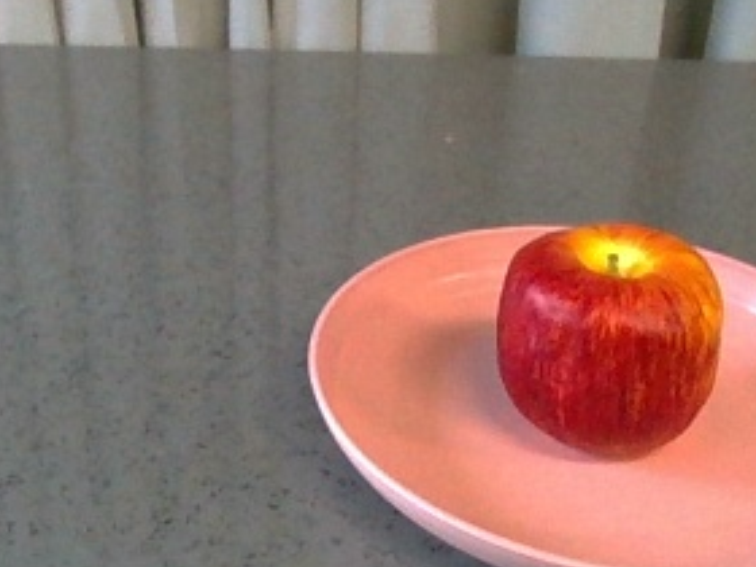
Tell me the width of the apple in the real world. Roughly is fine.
A grasp on the apple requires a jaw opening of about 0.07 metres.

